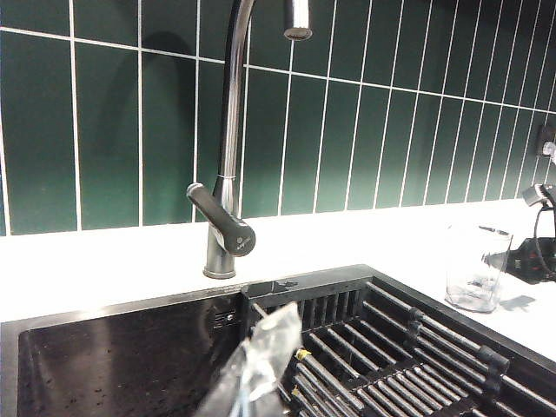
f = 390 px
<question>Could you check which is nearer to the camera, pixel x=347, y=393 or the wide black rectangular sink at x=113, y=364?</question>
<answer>pixel x=347, y=393</answer>
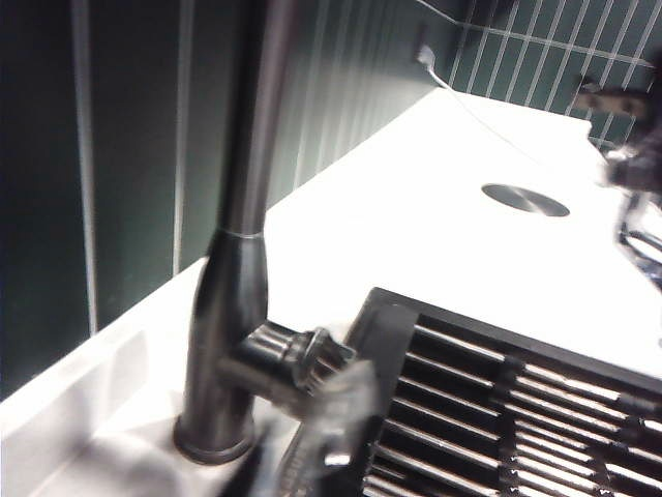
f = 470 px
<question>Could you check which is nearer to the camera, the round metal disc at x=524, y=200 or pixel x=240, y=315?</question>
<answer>pixel x=240, y=315</answer>
